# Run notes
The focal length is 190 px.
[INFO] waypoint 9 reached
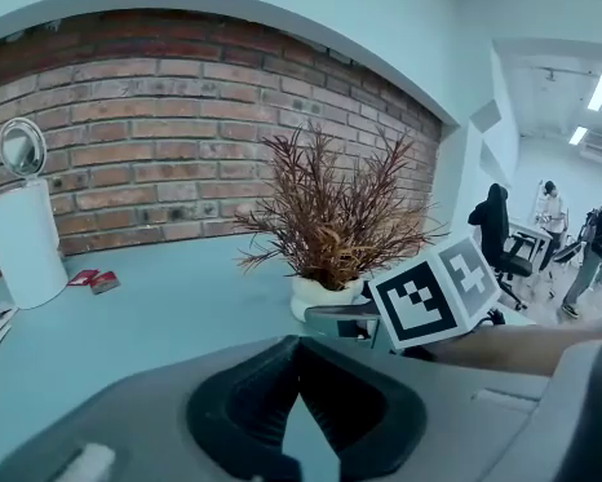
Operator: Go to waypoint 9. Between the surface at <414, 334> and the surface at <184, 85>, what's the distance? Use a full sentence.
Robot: The distance from the surface at <414, 334> to the surface at <184, 85> is 679 millimetres.
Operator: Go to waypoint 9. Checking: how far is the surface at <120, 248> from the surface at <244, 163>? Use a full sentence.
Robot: The straight-line distance between the surface at <120, 248> and the surface at <244, 163> is 445 millimetres.
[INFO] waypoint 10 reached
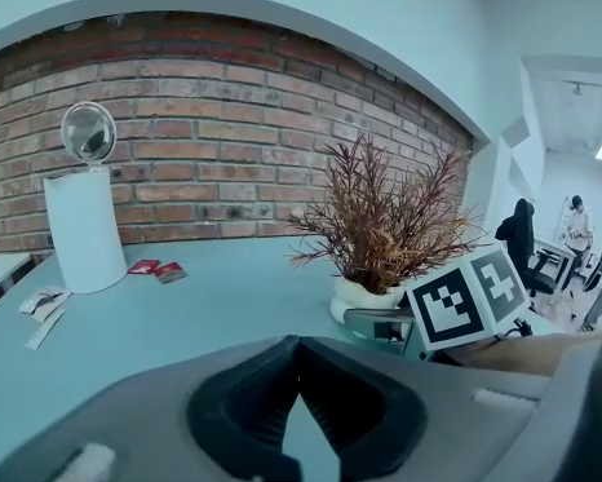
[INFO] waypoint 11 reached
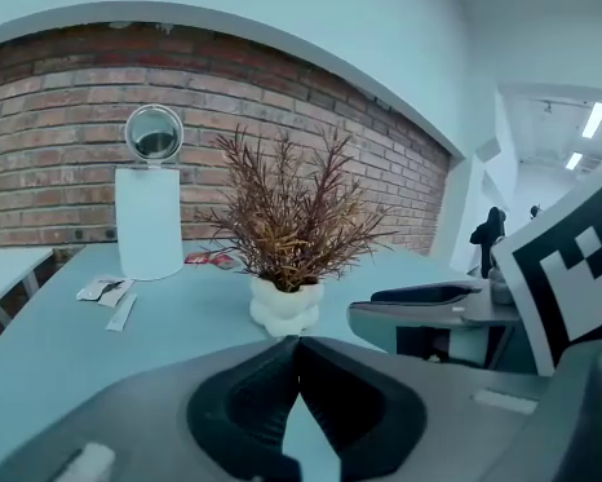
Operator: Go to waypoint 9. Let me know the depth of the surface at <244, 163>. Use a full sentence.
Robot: Measured from the camera, the surface at <244, 163> is 557 millimetres away.
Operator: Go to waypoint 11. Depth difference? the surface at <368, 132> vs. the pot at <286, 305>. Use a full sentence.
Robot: The depth gap between the pot at <286, 305> and the farther surface at <368, 132> is 584 millimetres.
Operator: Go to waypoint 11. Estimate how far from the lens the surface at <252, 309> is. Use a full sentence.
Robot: The distance between the lens and the surface at <252, 309> is 268 millimetres.
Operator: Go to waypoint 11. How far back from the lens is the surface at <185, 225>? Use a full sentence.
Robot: The surface at <185, 225> has a depth from the camera of 554 millimetres.
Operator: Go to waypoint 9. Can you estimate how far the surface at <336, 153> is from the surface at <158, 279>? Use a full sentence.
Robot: The distance separating the surface at <158, 279> and the surface at <336, 153> is roughly 709 millimetres.
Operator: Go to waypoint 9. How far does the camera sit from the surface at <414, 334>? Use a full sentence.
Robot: In camera coordinates, the surface at <414, 334> has a depth of 129 millimetres.
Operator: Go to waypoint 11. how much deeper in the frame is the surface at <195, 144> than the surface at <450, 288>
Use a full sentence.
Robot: The surface at <195, 144> is farther from the camera than the surface at <450, 288> by 348 millimetres.
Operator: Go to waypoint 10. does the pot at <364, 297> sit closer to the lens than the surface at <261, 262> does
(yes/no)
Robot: yes
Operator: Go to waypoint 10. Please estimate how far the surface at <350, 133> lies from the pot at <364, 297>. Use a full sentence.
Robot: The surface at <350, 133> and the pot at <364, 297> are 616 millimetres apart.
